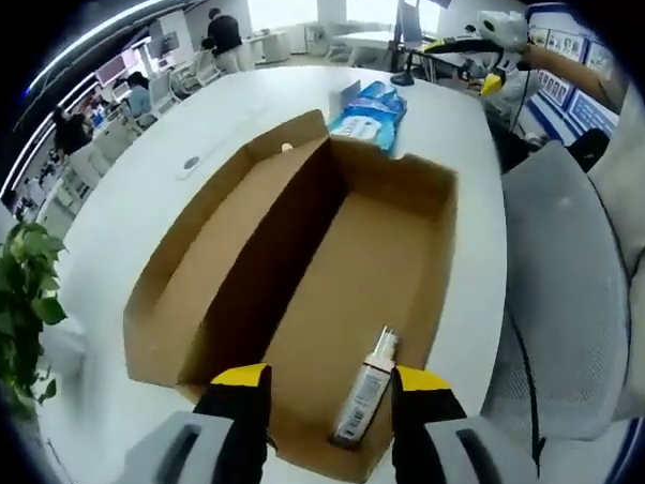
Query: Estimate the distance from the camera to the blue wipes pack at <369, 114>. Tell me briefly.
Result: I'd say 37.6 centimeters.
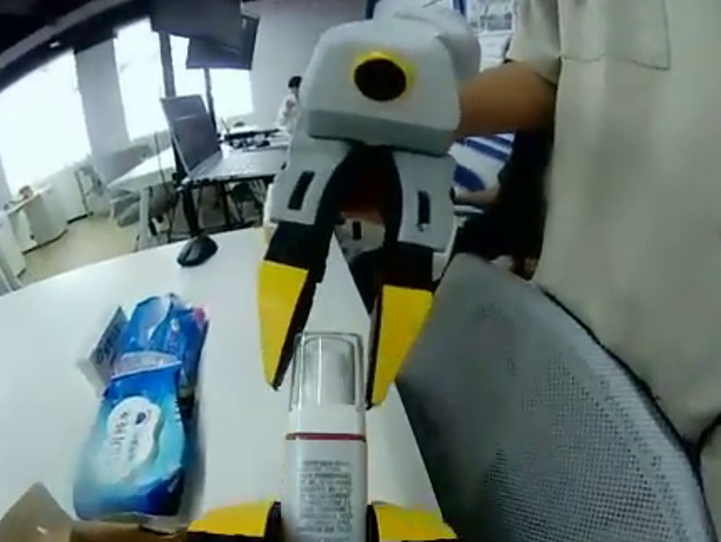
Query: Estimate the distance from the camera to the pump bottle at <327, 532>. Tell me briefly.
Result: I'd say 7.8 centimeters.
